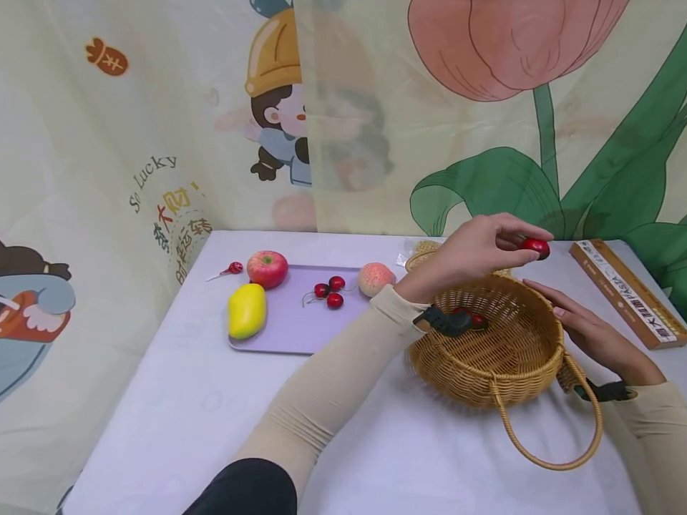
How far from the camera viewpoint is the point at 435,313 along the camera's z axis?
0.389 m

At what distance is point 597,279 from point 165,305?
885 mm

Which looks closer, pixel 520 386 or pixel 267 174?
pixel 520 386

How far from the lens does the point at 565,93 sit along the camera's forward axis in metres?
0.521

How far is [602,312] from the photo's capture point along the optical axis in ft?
2.079

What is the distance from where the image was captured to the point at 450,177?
665 millimetres

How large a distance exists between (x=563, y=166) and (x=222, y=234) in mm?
743

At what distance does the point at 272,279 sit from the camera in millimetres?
666

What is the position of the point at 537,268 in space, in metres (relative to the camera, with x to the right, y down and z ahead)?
(0.424, 0.027, 0.712)

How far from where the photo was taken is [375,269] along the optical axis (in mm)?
635

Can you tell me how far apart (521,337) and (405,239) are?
329mm

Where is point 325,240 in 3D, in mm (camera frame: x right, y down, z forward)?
(-43, -45, 804)

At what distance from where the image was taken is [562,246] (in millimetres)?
746

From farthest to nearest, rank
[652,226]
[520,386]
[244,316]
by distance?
[652,226] → [244,316] → [520,386]

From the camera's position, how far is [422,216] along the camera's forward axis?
74.6cm

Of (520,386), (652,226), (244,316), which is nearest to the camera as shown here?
(520,386)

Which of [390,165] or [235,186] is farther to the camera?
[235,186]

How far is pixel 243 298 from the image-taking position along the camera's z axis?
0.621 metres

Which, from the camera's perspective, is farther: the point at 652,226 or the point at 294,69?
the point at 652,226

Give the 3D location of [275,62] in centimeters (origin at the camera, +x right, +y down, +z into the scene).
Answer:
(-10.8, -34.4, 54.3)

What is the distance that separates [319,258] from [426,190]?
0.908 ft

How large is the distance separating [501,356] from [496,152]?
0.413 meters

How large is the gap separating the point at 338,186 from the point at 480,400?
505 millimetres
